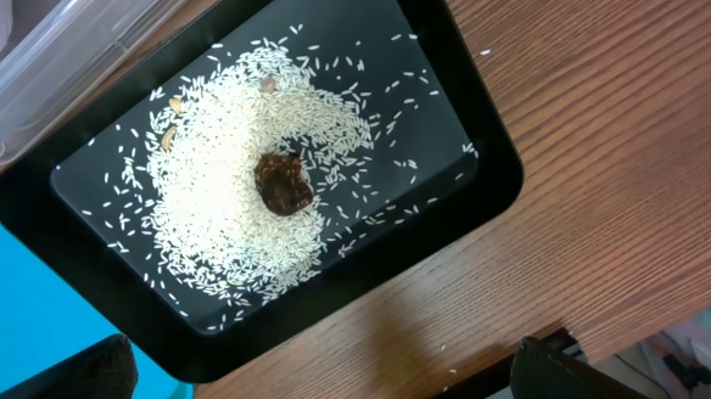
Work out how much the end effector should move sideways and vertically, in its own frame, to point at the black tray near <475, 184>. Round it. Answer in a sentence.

To center the black tray near <475, 184> on the tool axis, the gripper moves 4 inches right and 1 inch down.

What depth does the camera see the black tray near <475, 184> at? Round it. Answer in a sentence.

The estimated depth of the black tray near <475, 184> from the camera is 11 inches.

